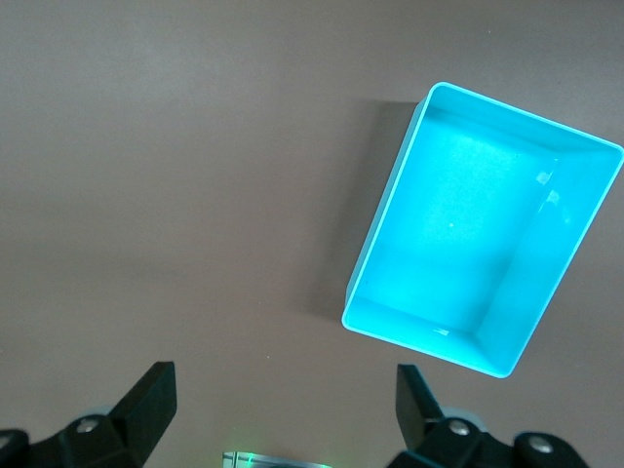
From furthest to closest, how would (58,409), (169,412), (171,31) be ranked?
(58,409), (171,31), (169,412)

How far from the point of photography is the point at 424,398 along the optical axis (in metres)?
0.12

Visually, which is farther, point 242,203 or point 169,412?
point 242,203

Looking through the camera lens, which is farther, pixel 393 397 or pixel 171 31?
pixel 393 397

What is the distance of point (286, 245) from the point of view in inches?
22.74

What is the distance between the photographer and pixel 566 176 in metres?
0.51

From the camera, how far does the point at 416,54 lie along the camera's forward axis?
508mm

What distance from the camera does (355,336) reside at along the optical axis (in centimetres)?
61.0

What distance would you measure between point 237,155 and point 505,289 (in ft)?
1.45

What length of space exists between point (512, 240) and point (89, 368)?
72.1 cm

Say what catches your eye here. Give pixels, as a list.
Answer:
- turquoise bin (390, 218)

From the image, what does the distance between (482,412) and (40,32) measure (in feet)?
2.92

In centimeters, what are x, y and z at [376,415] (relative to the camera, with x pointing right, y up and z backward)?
(10.7, -30.9, -64.3)

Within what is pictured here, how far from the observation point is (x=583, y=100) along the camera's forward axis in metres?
0.51

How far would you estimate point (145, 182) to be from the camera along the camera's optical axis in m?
0.56

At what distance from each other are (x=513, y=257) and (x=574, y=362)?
21.5cm

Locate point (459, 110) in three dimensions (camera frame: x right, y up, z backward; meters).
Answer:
(0.191, 0.165, -0.494)

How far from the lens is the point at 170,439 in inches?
26.38
